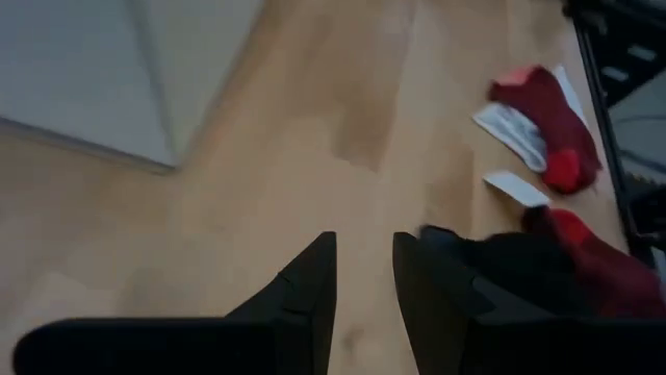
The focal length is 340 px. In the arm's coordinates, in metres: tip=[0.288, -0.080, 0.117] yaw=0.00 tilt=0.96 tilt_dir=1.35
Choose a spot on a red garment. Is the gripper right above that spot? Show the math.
Red garment: pixel (528, 90)
Where the gripper would land: (294, 325)
Error right in the image ≈ 0.221 m
Error up in the image ≈ 0.233 m
Image right, in the arm's axes = (cos(yaw), sin(yaw)) = (cos(0.00), sin(0.00)) = (1.000, 0.000)
Image up, in the arm's axes = (-sin(yaw), cos(yaw)) = (0.000, 1.000)
Move = error right × image right + error up × image up = 0.221 × (1.000, 0.000) + 0.233 × (0.000, 1.000) = (0.221, 0.233) m
Target = tip + move = (0.288, -0.080) + (0.221, 0.233) = (0.509, 0.153) m
Length of the move = √(0.221² + 0.233²) = 0.321 m
Lined up (within 0.02 m)? 0.321 ≥ 0.02, so no
